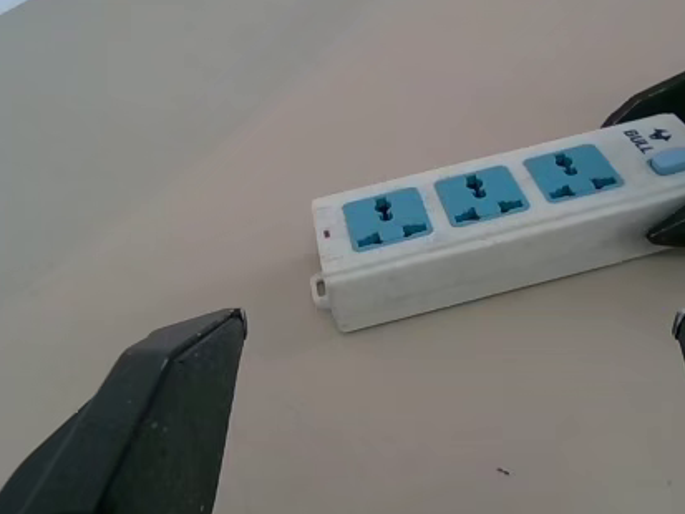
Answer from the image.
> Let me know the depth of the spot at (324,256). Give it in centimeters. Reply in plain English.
The camera sees the spot at (324,256) at a depth of 26.9 centimeters.
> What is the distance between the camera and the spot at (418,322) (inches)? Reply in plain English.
Relative to the camera, the spot at (418,322) sits at a depth of 10.5 inches.
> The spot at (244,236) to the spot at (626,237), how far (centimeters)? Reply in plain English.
From the spot at (244,236) to the spot at (626,237) it is 17.8 centimeters.
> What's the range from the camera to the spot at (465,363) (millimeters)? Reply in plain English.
The z-distance from the camera to the spot at (465,363) is 248 millimeters.
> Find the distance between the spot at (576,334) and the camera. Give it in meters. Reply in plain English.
The spot at (576,334) appears at a camera distance of 0.248 meters.
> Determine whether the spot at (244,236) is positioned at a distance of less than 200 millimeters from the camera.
no
